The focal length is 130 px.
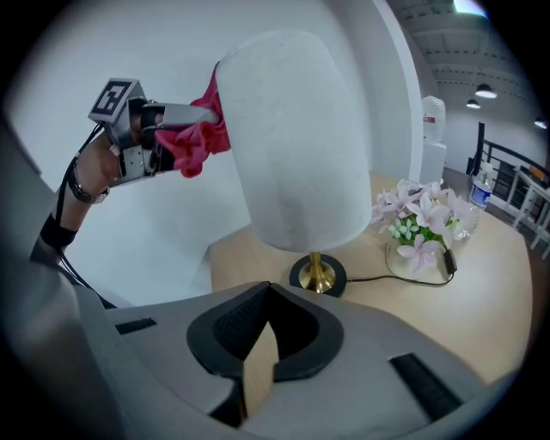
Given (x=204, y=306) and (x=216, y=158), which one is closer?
(x=204, y=306)

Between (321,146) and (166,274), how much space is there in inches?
30.55

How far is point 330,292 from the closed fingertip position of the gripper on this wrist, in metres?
0.207

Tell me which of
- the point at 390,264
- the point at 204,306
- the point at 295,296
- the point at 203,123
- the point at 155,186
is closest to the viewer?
the point at 204,306

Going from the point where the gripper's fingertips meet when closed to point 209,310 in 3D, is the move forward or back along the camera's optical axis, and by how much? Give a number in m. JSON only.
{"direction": "back", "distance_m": 0.048}

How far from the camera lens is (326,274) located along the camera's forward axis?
0.833ft

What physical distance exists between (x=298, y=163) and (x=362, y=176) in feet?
0.183

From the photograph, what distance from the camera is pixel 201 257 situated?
0.551 metres

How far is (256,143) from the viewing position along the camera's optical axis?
84mm

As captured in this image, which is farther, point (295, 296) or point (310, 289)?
point (310, 289)

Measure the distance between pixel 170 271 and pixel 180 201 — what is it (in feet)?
1.205

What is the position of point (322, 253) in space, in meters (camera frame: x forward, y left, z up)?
(0.347, -0.142, -0.098)

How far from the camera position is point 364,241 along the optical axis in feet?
1.078

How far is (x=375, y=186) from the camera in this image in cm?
54.2

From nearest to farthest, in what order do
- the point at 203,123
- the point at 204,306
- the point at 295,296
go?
1. the point at 204,306
2. the point at 295,296
3. the point at 203,123

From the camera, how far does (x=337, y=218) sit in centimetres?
9.7

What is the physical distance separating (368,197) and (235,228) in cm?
53.1

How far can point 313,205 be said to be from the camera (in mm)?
94

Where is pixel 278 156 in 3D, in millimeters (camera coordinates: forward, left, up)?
(84, -4, 42)

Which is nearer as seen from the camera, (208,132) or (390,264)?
(208,132)

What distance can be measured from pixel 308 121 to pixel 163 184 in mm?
529

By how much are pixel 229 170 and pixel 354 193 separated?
46.8cm

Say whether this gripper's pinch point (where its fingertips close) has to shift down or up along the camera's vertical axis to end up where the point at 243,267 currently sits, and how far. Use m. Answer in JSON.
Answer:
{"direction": "down", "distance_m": 0.101}

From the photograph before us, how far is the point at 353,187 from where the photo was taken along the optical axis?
9.0 centimetres

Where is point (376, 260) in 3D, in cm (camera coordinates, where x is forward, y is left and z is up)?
(26.9, -26.5, -10.8)

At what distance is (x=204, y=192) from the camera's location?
1.502ft

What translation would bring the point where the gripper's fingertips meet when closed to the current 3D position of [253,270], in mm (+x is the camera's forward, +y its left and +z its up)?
(261, 51, -101)
